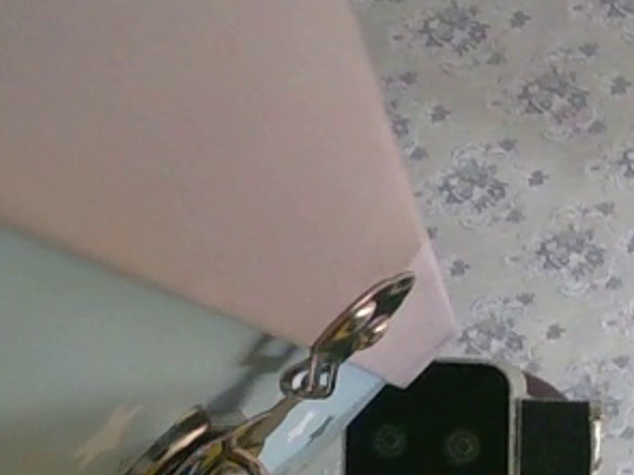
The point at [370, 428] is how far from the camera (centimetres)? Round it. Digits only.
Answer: 21
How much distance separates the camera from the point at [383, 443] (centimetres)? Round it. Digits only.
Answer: 21
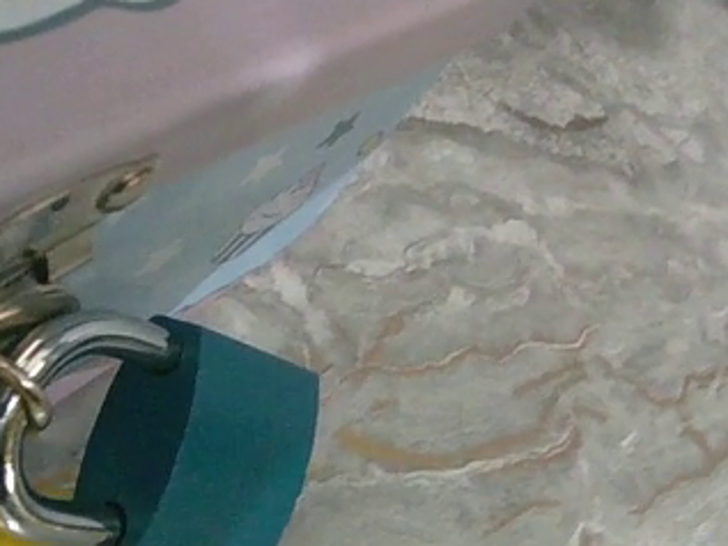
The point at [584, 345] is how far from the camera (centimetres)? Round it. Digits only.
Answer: 19
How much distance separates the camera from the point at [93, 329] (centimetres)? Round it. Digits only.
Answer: 8
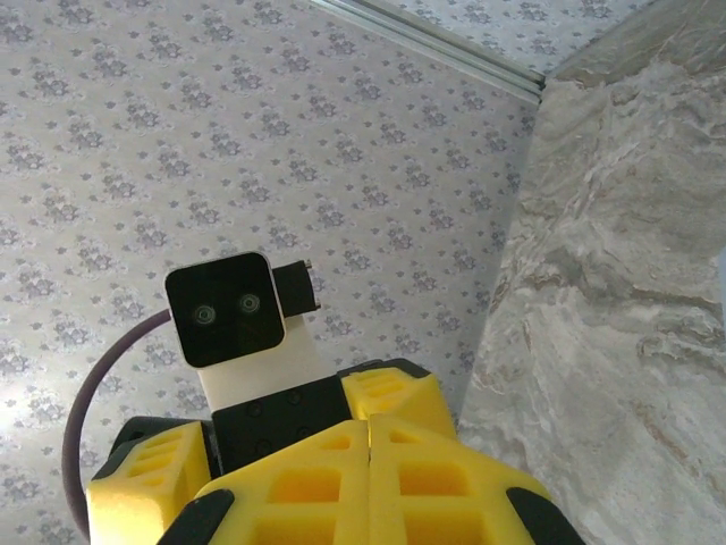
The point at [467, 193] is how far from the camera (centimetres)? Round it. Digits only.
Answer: 82
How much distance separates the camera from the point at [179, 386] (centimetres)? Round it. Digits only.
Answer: 69
